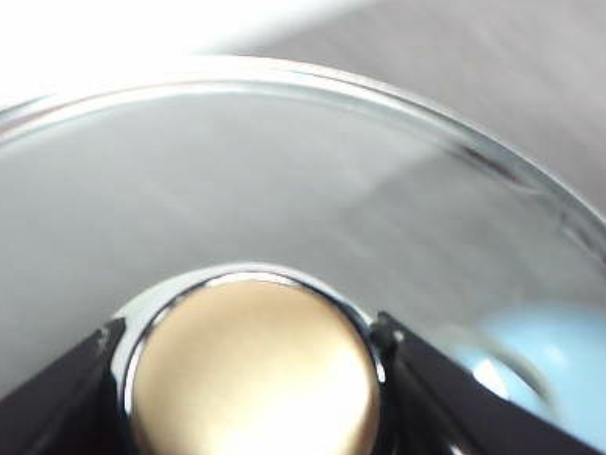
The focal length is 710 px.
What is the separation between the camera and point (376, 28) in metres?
0.889

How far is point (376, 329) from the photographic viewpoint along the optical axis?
0.126 meters

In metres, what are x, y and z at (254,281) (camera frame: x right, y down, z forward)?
(-0.008, 0.008, 0.110)

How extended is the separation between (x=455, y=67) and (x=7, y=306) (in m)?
0.546

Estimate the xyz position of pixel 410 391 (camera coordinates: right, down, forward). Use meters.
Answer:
(0.015, 0.024, 0.105)

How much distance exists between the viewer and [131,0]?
2.405 feet

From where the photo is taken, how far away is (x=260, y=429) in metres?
0.095

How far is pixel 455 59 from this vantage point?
0.828 meters

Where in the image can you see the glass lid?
(254, 398)

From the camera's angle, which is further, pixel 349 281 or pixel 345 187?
pixel 345 187

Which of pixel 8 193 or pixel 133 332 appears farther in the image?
pixel 8 193

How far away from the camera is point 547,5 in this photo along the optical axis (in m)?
0.925

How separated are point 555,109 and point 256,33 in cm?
36.1

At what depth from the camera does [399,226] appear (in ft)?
2.030

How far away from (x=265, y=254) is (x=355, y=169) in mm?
144

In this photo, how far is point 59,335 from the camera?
0.524m

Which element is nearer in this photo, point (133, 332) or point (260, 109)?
point (133, 332)

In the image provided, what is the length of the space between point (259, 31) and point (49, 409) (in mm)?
827
